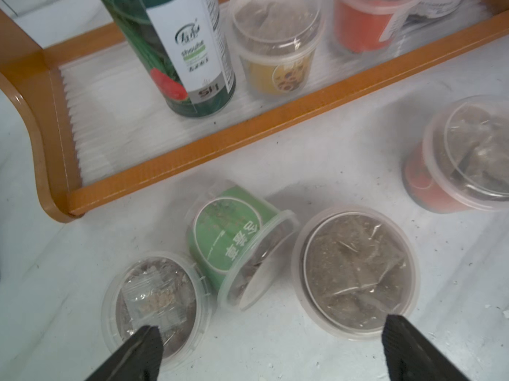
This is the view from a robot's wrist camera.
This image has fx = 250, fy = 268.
Query: How far must the end effector travel sideways and vertically to aim directly at the yellow cup at [275, 41]? [centimetres] Count left and up as positive.
Result: [-1.6, 9.9]
Query: Along the approach axis only, how far from the fingertips to the yellow cup at [275, 41]? [centimetres]
Result: 14.4
